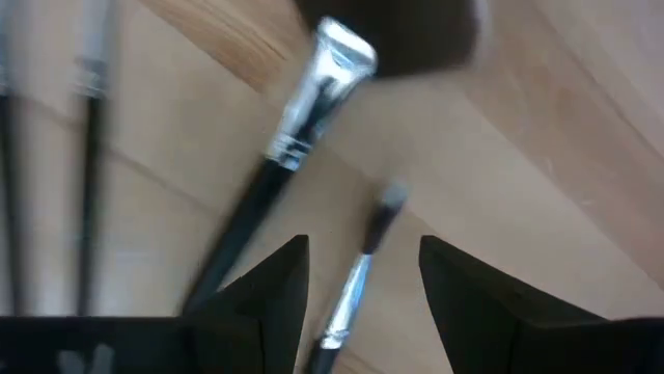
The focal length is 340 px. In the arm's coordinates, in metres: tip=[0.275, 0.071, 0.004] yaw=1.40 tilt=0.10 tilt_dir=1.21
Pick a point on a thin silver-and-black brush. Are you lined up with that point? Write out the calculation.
Thin silver-and-black brush: pixel (357, 272)
Going straight down, the gripper lands at: (354, 214)
Gap right in the image ~ 0.002 m
Gap up in the image ~ -0.027 m
Image right, in the arm's axes = (cos(yaw), sin(yaw)) = (cos(1.40), sin(1.40)) = (0.170, 0.985)
Image up, in the arm's axes = (-sin(yaw), cos(yaw)) = (-0.985, 0.170)
Move = gap right * image right + gap up * image up = 0.002 * (0.170, 0.985) + (-0.027) * (-0.985, 0.170) = (0.027, -0.003) m
Target = tip + move = (0.275, 0.071) + (0.027, -0.003) = (0.302, 0.068) m
Distance to move = sqrt(0.027**2 + (-0.003)**2) = 0.027 m
Lined up (within 0.02 m)? 0.027 >= 0.02, so no
